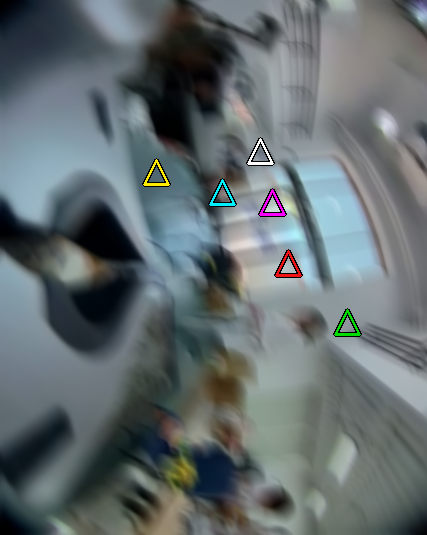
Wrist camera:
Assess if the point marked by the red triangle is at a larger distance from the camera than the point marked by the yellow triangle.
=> yes
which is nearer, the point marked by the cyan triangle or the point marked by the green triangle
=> the point marked by the green triangle
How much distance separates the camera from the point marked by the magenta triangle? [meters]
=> 3.58 m
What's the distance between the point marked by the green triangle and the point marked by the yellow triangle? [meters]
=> 4.71 m
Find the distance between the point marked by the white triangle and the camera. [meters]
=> 3.55 m
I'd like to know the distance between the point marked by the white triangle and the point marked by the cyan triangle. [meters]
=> 1.91 m
